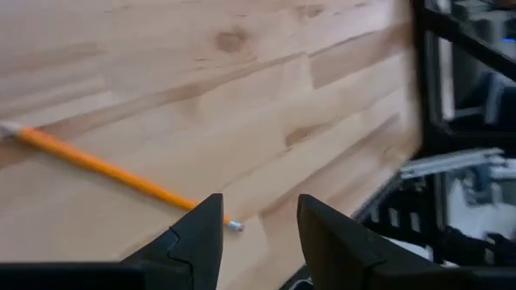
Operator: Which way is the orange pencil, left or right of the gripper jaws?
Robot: left
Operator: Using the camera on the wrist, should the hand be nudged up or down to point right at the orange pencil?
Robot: up
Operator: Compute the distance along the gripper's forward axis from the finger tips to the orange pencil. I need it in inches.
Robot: 2.2 inches
